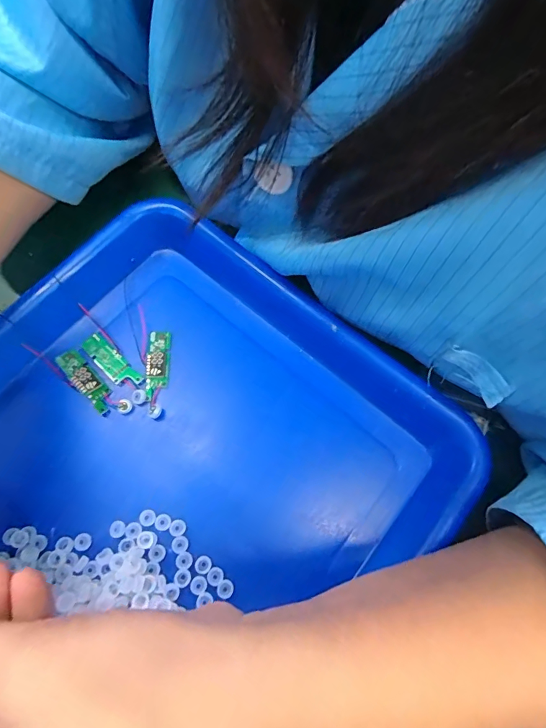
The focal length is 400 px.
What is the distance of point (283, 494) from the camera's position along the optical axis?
0.833 feet

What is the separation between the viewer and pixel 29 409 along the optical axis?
23.6 cm

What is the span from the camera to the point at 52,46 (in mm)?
198

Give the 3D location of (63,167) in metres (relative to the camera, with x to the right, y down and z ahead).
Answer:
(-0.114, -0.107, 0.219)

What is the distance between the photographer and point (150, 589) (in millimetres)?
191

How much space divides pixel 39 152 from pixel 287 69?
0.433 feet

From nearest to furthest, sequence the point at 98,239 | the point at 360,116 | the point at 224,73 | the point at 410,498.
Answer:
the point at 360,116 → the point at 224,73 → the point at 410,498 → the point at 98,239

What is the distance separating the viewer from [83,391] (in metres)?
0.222

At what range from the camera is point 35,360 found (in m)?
0.232

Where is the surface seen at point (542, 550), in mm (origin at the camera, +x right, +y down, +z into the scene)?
(102, 71, 152)

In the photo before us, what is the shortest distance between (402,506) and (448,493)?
0.026 metres

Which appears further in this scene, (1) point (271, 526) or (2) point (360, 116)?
(1) point (271, 526)

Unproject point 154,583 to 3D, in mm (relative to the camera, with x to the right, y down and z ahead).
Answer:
(-56, 105, 192)

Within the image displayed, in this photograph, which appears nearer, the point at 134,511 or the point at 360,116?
the point at 360,116

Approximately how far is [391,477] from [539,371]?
0.099 meters

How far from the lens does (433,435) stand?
22.0cm

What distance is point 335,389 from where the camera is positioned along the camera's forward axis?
0.864 feet

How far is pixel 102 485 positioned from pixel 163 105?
21.6cm

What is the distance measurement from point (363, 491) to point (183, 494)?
0.114 m

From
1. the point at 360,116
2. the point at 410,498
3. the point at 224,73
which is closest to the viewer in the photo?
the point at 360,116

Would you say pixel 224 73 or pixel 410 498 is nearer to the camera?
pixel 224 73

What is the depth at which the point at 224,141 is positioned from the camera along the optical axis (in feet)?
0.631

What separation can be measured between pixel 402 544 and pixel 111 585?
0.140 meters
